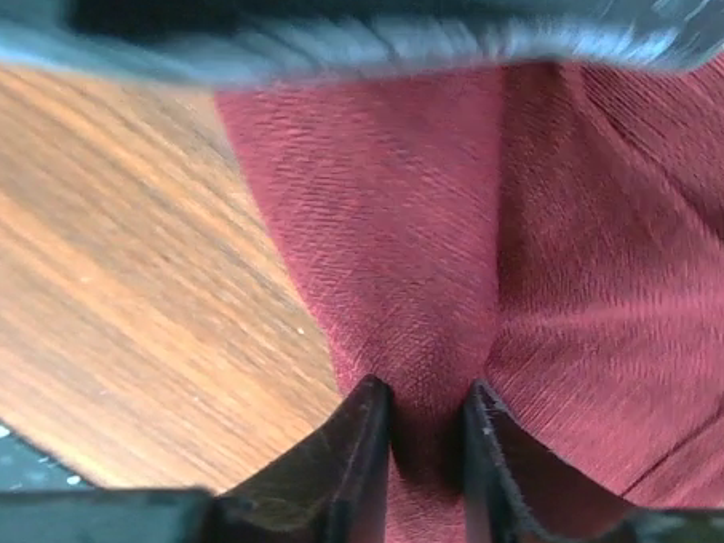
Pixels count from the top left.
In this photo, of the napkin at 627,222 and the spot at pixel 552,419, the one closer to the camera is the napkin at 627,222.
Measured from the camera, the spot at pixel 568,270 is 133 mm away.
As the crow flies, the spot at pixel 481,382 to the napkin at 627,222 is 46 mm.
